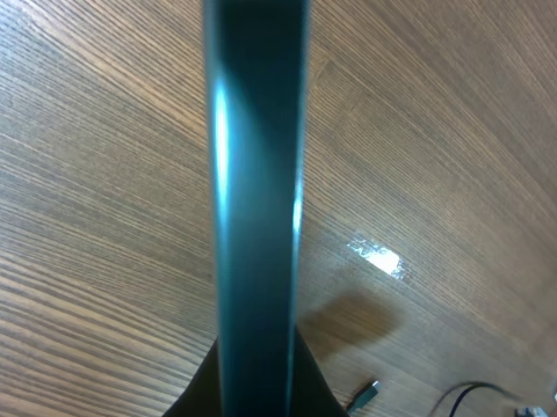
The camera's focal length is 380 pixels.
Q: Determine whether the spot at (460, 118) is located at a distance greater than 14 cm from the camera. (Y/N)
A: Y.
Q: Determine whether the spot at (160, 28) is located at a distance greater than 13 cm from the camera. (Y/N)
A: Y.
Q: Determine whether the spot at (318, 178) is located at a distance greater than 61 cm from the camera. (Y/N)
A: N.
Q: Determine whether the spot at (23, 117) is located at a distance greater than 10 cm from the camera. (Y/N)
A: Y.
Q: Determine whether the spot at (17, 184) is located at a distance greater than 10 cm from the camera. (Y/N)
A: Y.
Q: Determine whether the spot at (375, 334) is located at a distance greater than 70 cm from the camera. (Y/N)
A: N.
